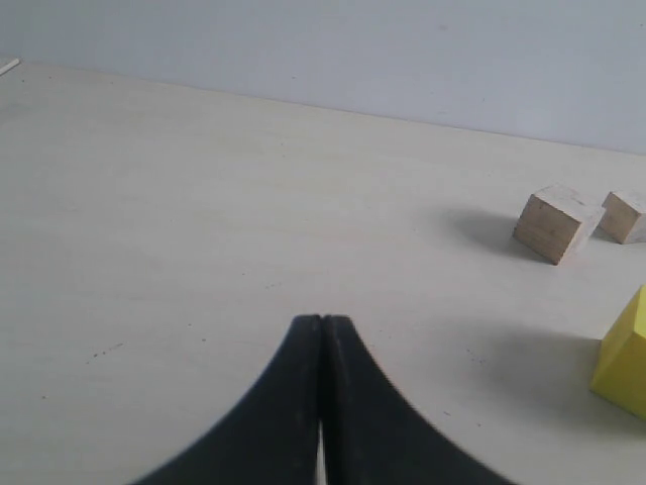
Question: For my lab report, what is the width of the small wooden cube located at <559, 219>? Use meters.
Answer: 0.062 m

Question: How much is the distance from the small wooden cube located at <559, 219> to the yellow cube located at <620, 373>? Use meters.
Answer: 0.154 m

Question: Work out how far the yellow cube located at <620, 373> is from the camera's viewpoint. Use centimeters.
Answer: 32.7 cm

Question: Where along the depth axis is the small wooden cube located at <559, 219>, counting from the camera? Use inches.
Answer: 17.4 in

